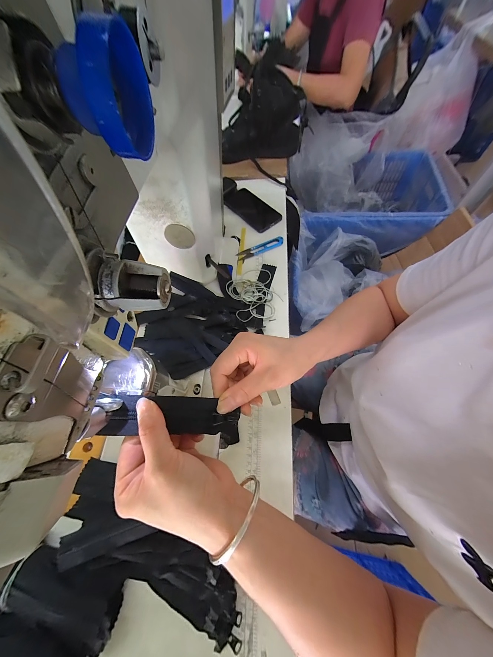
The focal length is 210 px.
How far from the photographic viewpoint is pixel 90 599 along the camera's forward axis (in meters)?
0.26

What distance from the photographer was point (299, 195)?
983 millimetres

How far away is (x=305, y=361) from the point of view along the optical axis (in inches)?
8.87

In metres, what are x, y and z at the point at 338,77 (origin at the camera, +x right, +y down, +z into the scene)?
(0.345, -0.937, 0.788)

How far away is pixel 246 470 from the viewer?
0.33 meters

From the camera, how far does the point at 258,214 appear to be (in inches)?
22.25

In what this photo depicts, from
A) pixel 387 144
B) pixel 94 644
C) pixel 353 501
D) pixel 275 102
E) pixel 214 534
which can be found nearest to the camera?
pixel 214 534

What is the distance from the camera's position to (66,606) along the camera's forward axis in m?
0.25

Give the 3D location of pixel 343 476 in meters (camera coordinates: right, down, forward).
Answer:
(0.191, 0.292, 0.417)

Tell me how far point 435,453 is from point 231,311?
34.1 cm

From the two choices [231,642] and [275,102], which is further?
[275,102]

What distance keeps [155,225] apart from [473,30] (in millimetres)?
1943

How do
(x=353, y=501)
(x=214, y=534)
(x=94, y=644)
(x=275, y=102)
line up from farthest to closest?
(x=275, y=102)
(x=353, y=501)
(x=94, y=644)
(x=214, y=534)

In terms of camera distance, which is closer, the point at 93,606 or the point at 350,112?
the point at 93,606

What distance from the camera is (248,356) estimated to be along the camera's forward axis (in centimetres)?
21.3

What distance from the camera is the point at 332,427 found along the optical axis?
409mm

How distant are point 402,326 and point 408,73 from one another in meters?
1.61

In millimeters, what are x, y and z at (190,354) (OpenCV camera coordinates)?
(-102, 47, 382)

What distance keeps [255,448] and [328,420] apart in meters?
0.19

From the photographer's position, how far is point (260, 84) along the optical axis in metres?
0.51

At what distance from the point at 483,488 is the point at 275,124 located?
82.5 centimetres

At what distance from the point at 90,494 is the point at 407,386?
0.42 m

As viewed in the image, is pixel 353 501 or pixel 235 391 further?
pixel 353 501
